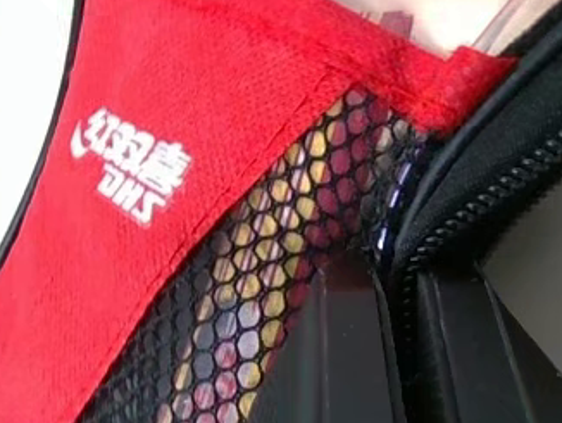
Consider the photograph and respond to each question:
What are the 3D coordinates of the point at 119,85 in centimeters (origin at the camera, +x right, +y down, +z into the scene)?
(-3.0, -2.3, 12.7)

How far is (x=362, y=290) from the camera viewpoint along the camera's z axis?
0.079 metres

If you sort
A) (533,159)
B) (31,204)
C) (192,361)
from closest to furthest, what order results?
1. (533,159)
2. (192,361)
3. (31,204)

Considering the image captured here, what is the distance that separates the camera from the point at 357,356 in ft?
0.222

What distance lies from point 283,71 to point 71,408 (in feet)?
0.244

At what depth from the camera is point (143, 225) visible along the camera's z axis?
0.118 meters

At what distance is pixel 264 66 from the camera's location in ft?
0.337

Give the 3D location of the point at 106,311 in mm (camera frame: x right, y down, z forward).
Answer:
(-31, 18, 124)

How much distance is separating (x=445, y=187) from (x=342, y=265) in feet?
0.057

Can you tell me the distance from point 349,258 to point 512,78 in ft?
0.102

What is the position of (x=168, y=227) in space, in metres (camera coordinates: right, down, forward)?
(-0.018, 0.003, 0.113)

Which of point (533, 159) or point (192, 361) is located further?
point (192, 361)

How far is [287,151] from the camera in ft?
0.319

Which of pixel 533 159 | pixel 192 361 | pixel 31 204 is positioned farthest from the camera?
pixel 31 204

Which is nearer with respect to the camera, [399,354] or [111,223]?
[399,354]

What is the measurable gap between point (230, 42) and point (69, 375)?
0.069m

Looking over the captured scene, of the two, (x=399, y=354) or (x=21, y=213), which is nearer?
(x=399, y=354)

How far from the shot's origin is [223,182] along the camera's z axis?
4.14 inches

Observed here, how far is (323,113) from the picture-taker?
0.094 meters

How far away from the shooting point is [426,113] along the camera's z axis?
83 mm

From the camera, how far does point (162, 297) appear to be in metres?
0.113

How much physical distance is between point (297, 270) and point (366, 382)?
0.108ft

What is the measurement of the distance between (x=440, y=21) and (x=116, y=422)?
0.279 feet
